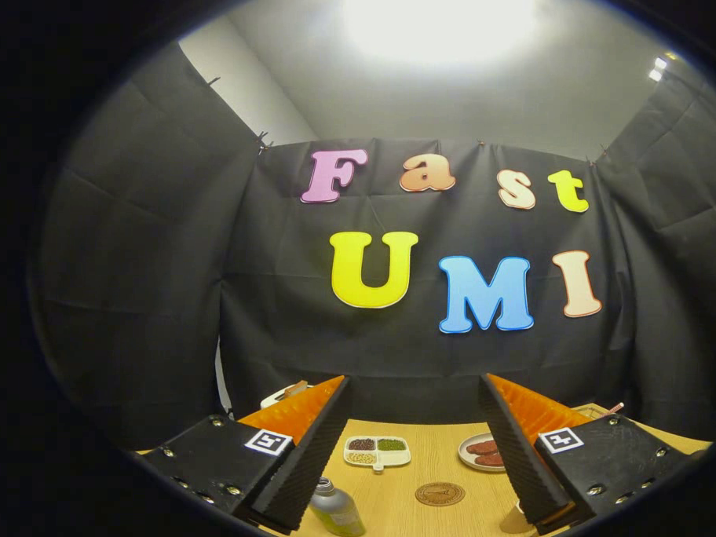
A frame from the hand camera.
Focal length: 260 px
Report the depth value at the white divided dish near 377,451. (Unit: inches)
18.5in.
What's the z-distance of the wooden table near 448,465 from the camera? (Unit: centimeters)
38.0cm.
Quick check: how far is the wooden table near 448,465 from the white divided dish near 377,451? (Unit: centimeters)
17.6cm.
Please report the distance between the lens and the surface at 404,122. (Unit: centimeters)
188.4cm.
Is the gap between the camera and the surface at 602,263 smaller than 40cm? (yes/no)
No.
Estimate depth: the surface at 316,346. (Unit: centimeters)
83.9cm.
